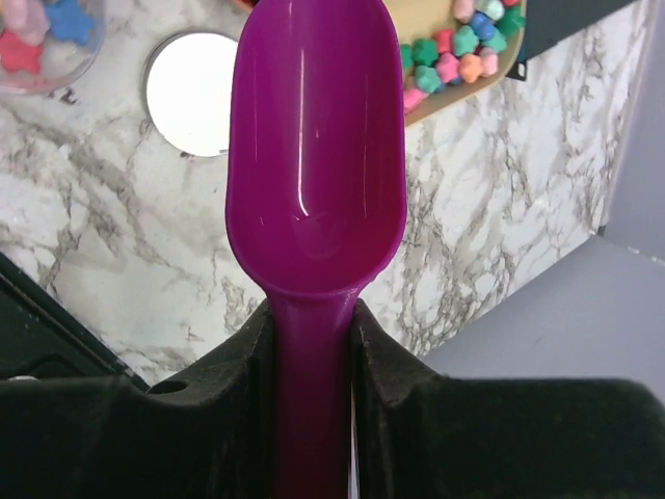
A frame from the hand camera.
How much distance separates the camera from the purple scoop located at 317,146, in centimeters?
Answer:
Approx. 14.5 cm
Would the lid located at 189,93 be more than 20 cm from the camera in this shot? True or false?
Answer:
True
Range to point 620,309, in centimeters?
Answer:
Approx. 64.5 cm
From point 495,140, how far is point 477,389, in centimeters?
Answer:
Approx. 48.5 cm
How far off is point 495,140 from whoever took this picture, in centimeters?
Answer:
Approx. 46.4 cm
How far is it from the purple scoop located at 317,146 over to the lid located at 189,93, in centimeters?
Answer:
Approx. 17.1 cm
